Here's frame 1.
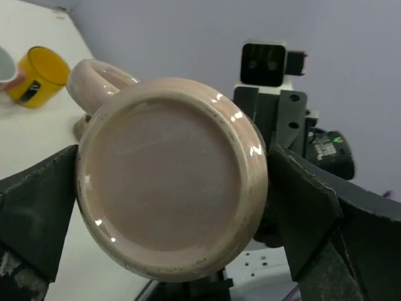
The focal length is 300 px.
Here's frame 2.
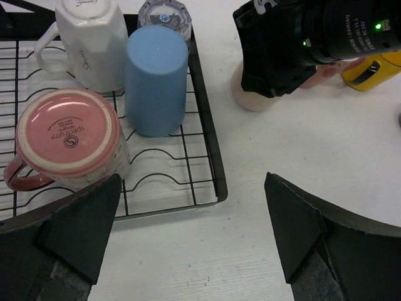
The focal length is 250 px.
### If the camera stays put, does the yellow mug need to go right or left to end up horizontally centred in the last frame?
left

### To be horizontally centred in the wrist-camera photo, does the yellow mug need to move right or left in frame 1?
right

